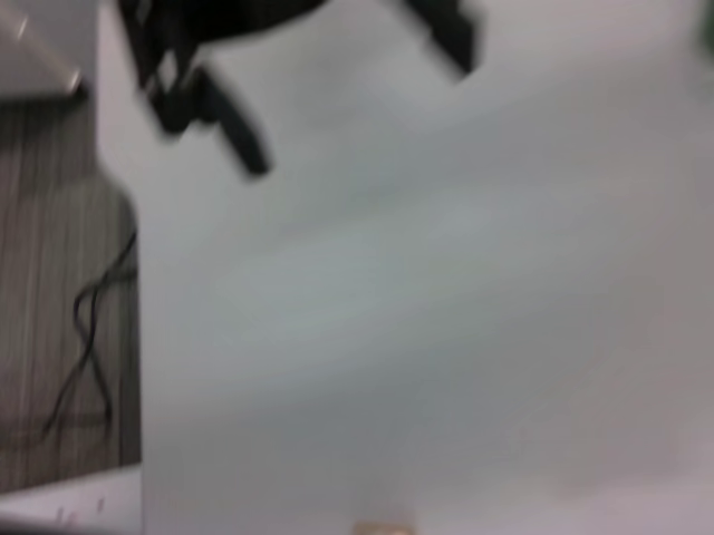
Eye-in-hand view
Range to the spot at [279, 175]? (Unit: inches) Round it.
I'd say 14 in.

The spot at [392, 320] is how far from the spot at [6, 37]? (Unit: inches) Round it.
I'd say 54 in.

From where this photo was taken, how far away is the spot at [339, 113]? (Unit: inches) Round it.
Close to 14 in.

i need the depth for the spot at [6, 37]
(Unit: inches) Round it.
Approximately 54 in.

How far from the camera would you say the spot at [350, 172] is? (Unit: inches) Round it.
Looks like 14 in.

Quick one: depth of the spot at [692, 424]? (Unit: inches) Round it.
The camera is 10 in from the spot at [692, 424].

Can you tell how far the spot at [523, 390] is from the camera? (Unit: inches) Round it.
11 in or so.

Say whether the spot at [392, 320] is located less than 5.2 in from the camera that shot this.
No

